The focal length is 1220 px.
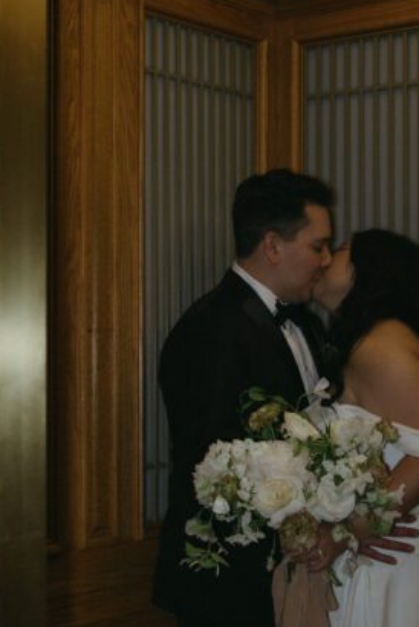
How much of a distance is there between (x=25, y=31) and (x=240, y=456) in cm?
125

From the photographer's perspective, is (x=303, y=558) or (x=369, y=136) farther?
(x=369, y=136)

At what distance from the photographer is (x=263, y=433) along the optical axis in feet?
10.0

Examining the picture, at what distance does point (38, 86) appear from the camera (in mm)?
1969

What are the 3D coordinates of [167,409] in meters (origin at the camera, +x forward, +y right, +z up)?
(3.48, -0.12, -0.27)

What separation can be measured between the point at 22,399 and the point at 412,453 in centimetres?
134

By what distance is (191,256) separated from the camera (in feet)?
12.1

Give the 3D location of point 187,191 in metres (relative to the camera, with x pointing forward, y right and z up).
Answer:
(3.69, -0.06, 0.36)

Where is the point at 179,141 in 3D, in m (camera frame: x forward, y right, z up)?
(3.66, -0.08, 0.50)

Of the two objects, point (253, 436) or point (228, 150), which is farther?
point (228, 150)

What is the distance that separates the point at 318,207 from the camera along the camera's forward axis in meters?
3.50

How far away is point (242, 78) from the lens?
3.92m

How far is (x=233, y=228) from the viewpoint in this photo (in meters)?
3.68

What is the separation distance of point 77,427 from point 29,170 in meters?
1.41

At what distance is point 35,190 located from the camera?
1957mm

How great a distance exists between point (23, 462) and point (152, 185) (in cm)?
177

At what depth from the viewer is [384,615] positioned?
290 centimetres

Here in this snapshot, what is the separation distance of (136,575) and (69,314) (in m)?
0.75

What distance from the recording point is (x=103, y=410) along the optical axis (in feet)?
11.0

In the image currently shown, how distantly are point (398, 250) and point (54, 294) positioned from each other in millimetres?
912
